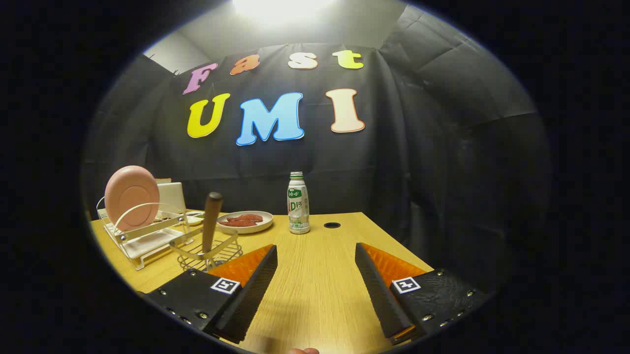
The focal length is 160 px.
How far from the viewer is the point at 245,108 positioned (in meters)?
0.695

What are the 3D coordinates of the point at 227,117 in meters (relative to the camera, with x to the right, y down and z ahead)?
(-0.490, -0.402, 0.690)

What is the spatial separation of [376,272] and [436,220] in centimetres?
61.2

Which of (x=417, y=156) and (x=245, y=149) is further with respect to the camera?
(x=245, y=149)

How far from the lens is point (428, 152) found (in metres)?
0.558

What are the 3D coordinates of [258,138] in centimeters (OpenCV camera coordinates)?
(-29.0, -24.6, 70.0)

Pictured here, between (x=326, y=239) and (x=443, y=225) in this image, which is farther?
(x=443, y=225)

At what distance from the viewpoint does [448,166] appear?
457 millimetres

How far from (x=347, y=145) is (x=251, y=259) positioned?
2.246 ft

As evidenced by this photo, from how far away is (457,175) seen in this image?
41.3 centimetres

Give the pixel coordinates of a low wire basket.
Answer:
[209, 250]

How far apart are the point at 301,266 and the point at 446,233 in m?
0.556

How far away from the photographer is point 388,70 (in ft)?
2.233

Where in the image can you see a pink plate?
(131,196)

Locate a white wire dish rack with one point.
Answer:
[148, 241]

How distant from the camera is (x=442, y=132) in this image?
46.4cm

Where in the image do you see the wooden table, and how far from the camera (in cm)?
(315, 285), 17.9 cm

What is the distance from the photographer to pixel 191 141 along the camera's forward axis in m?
0.670

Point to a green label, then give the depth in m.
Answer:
(299,204), 0.429 m

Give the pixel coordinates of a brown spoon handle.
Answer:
(211, 216)

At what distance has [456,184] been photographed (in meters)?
0.418

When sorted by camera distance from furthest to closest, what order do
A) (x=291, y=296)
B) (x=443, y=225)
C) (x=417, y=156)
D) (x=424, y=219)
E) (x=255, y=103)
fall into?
(x=255, y=103)
(x=417, y=156)
(x=424, y=219)
(x=443, y=225)
(x=291, y=296)

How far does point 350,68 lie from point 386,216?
0.988 meters
